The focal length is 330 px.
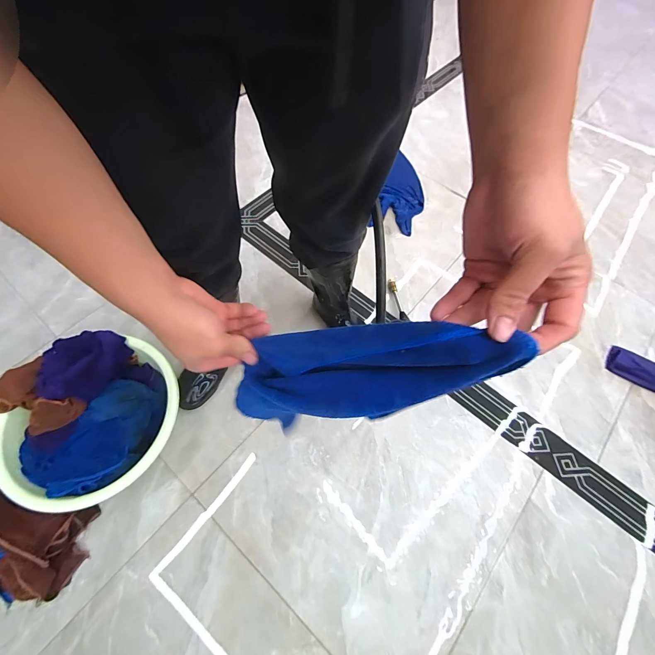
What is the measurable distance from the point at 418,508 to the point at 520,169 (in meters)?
0.746

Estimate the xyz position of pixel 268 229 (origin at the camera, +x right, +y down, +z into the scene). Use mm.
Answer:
(-201, -333, 1111)

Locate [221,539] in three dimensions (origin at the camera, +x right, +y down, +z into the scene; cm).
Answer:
(-23.0, 46.2, 71.1)

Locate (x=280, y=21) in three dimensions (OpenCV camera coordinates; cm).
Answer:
(-4.6, -29.8, 31.8)

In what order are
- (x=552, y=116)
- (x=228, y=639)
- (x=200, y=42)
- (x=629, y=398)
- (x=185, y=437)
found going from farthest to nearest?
(x=629, y=398) → (x=185, y=437) → (x=228, y=639) → (x=200, y=42) → (x=552, y=116)

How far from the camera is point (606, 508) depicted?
0.750 metres

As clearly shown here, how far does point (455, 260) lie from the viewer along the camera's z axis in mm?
1055

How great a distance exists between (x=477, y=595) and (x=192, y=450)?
69.2cm

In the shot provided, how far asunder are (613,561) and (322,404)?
85.1 cm

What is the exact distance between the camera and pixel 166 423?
0.691 meters

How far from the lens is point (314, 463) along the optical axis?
2.580ft

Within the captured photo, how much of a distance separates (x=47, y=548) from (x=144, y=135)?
0.804 metres

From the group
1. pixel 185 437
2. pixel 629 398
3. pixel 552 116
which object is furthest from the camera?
pixel 629 398

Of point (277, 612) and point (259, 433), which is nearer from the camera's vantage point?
point (277, 612)

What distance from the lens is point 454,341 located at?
0.747 ft

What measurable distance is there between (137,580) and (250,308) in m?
0.672

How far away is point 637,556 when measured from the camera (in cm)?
71.3

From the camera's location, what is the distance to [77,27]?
0.272 meters

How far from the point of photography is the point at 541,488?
776 mm

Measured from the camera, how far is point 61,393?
664 millimetres

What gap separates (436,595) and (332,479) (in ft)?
1.010

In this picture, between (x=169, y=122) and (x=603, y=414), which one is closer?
(x=169, y=122)

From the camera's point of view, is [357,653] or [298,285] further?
[298,285]
